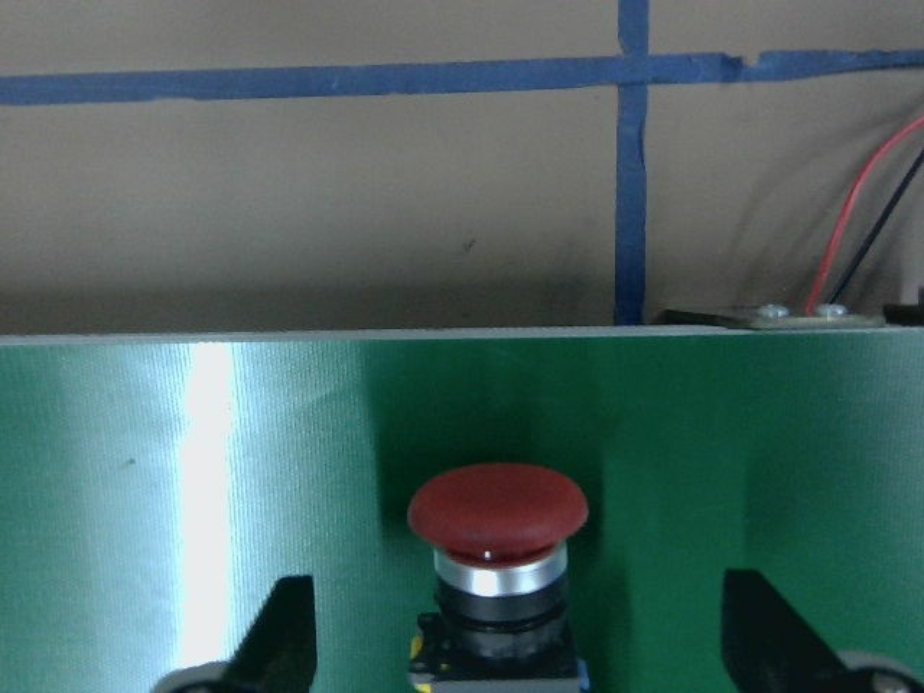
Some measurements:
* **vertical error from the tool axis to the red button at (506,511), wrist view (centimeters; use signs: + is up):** 2.2
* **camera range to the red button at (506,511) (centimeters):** 14.8
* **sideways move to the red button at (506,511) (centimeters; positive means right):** -0.3
